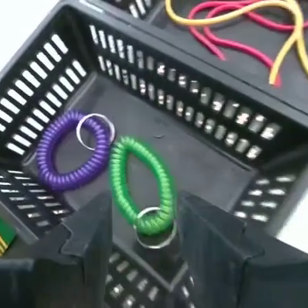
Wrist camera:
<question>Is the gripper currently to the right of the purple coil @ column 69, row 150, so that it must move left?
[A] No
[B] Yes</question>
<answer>B</answer>
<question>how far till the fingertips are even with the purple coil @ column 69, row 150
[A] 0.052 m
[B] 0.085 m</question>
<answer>B</answer>
